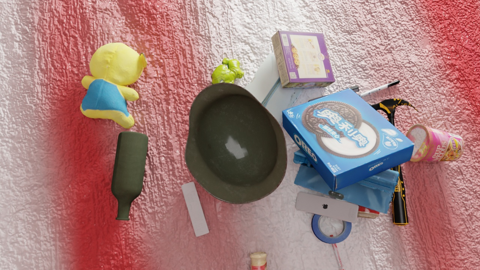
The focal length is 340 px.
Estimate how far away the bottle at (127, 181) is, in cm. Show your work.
Edges: (133, 131), (121, 220)
Real span ≈ 21.4 cm
Apparent span = √((133 − 121)² + (220 − 131)²) = 90 px
Distance = focal length × real span / apparent span = 340 × 21.4 / 90 = 80.8 cm
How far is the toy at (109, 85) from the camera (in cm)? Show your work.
Edges: (120, 42), (104, 118)
Real span ≈ 19.5 cm
Apparent span = √((120 − 104)² + (118 − 42)²) = 78 px
Distance = focal length × real span / apparent span = 340 × 19.5 / 78 = 85.0 cm
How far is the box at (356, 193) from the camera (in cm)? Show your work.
Edges: (293, 160), (396, 184)
Real span ≈ 25.0 cm
Apparent span = √((396 − 293)² + (184 − 160)²) = 106 px
Distance = focal length × real span / apparent span = 340 × 25.0 / 106 = 80.2 cm
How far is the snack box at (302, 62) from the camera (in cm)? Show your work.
Edges: (272, 36), (334, 81)
Real span ≈ 20.0 cm
Apparent span = √((334 − 272)² + (81 − 36)²) = 77 px
Distance = focal length × real span / apparent span = 340 × 20.0 / 77 = 88.3 cm
